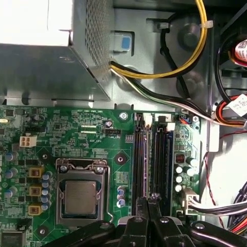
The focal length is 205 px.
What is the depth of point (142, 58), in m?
0.22
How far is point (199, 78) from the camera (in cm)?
21.7
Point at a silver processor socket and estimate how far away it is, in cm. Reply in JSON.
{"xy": [81, 197], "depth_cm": 19.8}
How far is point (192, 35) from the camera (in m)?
0.22
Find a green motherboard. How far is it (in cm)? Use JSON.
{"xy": [89, 134], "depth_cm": 20.4}
